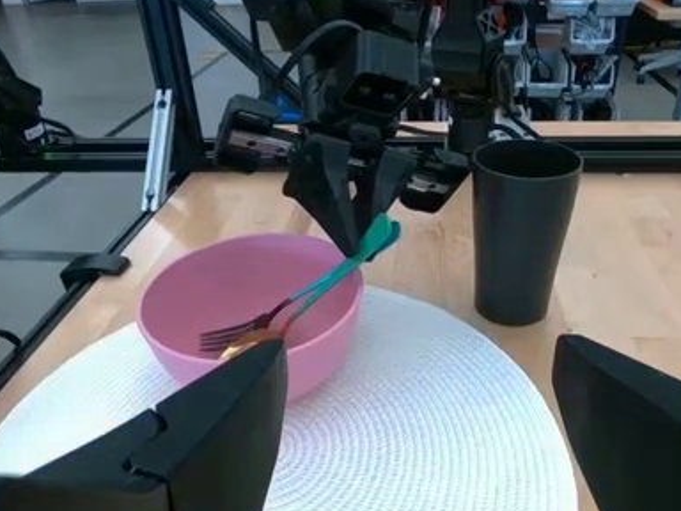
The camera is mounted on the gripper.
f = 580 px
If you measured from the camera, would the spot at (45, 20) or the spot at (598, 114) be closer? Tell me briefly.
It looks like the spot at (598, 114) is nearer.
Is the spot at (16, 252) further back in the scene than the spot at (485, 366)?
yes
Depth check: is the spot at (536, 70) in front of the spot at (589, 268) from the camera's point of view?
no
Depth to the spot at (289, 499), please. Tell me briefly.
I'd say 0.32 m.
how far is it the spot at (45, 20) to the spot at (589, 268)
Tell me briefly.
Straight line: 6.09 m.
